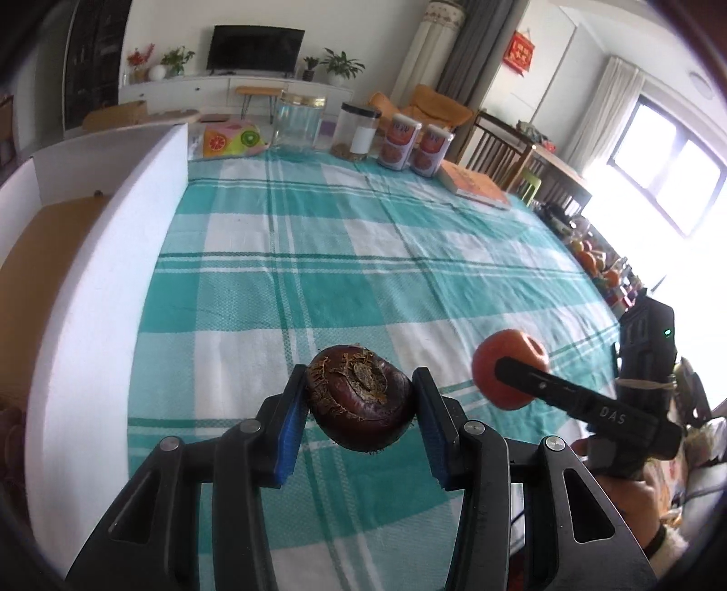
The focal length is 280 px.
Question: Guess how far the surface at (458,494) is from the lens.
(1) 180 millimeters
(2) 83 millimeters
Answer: 1

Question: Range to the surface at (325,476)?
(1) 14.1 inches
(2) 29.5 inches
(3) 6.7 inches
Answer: 3

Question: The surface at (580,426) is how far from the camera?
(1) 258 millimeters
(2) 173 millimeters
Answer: 1

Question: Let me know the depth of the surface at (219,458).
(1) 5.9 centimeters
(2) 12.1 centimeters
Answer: 1

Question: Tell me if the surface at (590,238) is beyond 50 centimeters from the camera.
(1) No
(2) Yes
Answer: 2

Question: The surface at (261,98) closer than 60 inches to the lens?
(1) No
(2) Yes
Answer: 1

